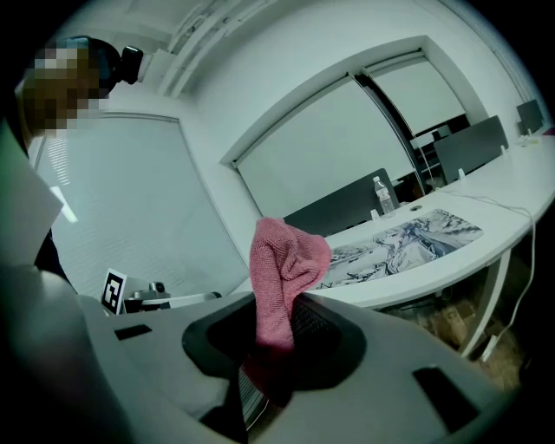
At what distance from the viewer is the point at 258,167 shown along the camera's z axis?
3.762ft

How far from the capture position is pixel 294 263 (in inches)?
3.81

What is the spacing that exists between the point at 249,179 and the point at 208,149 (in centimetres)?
49.9

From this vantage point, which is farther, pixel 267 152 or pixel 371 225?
pixel 267 152

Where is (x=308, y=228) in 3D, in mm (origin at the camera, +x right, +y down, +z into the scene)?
(223, 29, 899)

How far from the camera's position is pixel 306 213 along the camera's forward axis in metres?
0.872

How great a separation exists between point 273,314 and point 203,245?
0.852 meters

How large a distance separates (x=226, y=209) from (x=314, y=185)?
0.719 meters

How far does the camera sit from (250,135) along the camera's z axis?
100.4cm

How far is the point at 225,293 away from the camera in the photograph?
764 millimetres

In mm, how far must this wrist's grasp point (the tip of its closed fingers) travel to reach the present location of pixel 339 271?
432

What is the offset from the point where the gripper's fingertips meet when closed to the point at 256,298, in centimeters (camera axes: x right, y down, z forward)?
(-0.8, 0.3, -1.6)

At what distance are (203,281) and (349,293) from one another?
30.15 inches

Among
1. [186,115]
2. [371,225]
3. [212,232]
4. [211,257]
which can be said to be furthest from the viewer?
[186,115]

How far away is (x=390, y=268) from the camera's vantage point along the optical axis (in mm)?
303

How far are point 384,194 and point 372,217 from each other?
16.7 centimetres

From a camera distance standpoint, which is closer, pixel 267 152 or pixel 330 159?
pixel 330 159

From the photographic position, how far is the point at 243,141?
1038mm

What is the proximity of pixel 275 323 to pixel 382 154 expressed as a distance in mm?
1102

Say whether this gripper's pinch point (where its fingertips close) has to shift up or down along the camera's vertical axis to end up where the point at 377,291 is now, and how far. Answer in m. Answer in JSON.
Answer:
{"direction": "down", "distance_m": 0.120}

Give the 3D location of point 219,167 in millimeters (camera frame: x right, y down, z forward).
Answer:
(-527, -528, 1113)

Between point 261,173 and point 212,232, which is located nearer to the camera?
point 212,232

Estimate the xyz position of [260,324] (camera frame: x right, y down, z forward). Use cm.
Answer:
(-1.2, 7.6, 8.5)

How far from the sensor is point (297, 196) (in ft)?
3.483

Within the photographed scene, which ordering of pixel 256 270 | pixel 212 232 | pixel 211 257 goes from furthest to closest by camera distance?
pixel 212 232, pixel 211 257, pixel 256 270

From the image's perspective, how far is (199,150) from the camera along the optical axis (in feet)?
3.283

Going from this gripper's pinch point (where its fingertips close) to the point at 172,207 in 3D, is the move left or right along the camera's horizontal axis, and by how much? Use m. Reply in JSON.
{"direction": "left", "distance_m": 0.665}
